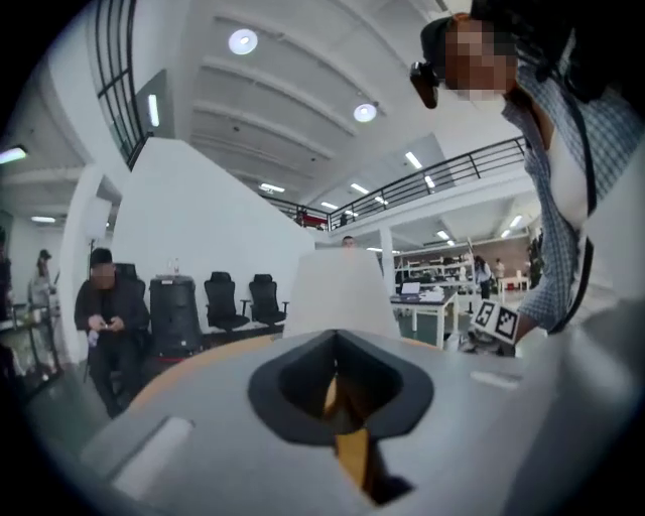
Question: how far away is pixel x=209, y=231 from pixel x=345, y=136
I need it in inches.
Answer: 181.5 inches.

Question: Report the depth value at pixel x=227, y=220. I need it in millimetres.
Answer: 2250 millimetres.

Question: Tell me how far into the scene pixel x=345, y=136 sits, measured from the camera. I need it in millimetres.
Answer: 4014 millimetres.

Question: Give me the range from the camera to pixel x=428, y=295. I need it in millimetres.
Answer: 1525 millimetres.

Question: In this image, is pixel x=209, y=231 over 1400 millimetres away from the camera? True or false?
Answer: True.

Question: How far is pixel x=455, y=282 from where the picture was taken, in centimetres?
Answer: 268.8 centimetres.

